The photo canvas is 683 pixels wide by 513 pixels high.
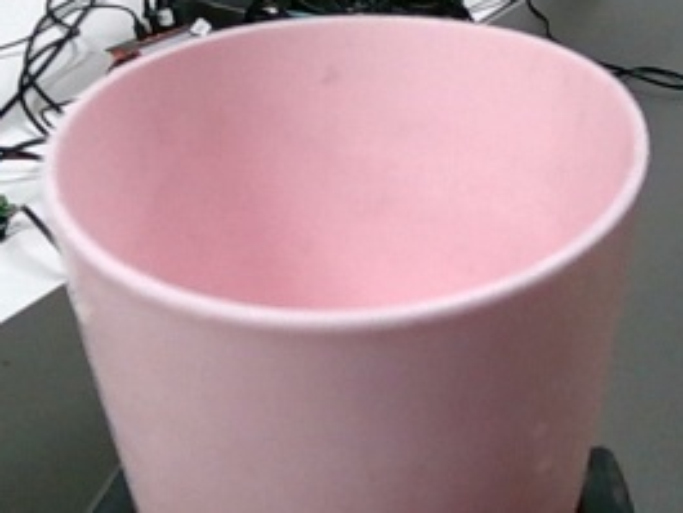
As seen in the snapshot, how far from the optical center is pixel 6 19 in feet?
3.517

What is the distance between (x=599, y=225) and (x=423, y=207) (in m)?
0.056

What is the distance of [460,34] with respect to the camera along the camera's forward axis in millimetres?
138

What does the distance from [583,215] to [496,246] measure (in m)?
0.021

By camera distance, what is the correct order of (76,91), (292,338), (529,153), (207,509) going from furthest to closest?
(76,91) → (529,153) → (207,509) → (292,338)

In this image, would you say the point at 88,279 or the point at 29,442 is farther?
the point at 29,442

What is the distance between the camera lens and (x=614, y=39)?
1.140m

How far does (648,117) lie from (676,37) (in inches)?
8.73

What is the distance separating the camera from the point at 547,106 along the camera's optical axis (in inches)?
5.18

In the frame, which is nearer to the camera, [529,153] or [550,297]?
[550,297]

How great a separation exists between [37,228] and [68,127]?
0.715 m

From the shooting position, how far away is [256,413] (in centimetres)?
9.4

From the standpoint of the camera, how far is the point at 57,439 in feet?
2.091

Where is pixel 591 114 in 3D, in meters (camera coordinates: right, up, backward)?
(0.032, 0.018, -0.124)

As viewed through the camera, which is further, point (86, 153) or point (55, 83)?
point (55, 83)

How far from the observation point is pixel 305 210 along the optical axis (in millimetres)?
152

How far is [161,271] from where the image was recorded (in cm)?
13.8

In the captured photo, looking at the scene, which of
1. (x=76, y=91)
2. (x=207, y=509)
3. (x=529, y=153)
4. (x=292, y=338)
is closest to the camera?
(x=292, y=338)

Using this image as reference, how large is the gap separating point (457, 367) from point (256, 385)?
0.059 feet

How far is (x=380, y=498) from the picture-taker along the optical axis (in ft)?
0.331

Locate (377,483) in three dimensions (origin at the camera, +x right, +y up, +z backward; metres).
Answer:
(0.004, -0.022, -0.099)

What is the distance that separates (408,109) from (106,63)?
0.909 m

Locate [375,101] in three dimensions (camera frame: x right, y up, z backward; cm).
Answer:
(0.5, 2.3, -14.5)
